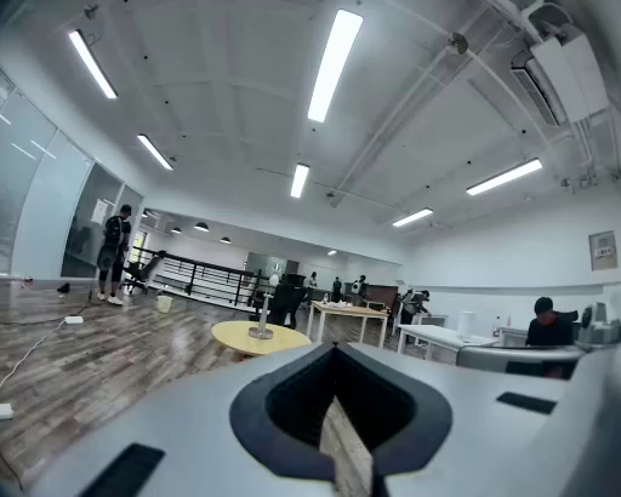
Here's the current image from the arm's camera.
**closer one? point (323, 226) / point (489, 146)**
It looks like point (489, 146) is nearer.

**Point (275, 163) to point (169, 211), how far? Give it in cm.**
Roughly 323 cm.

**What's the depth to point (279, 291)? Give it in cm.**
Estimated at 221 cm.

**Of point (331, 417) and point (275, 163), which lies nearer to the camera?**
Point (331, 417), I think.

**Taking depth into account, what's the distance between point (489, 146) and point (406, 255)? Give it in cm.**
It comes to 402 cm.

